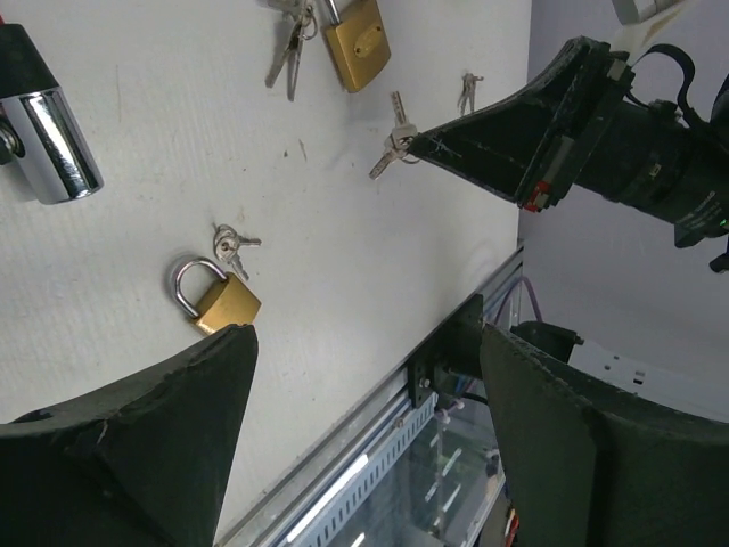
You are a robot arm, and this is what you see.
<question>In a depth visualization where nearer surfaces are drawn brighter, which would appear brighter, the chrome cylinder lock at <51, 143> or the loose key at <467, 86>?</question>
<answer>the chrome cylinder lock</answer>
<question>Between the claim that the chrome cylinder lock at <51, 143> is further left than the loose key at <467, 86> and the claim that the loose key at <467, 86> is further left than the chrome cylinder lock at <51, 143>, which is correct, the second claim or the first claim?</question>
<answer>the first claim</answer>
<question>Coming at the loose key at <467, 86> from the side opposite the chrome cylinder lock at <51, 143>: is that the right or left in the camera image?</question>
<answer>right</answer>
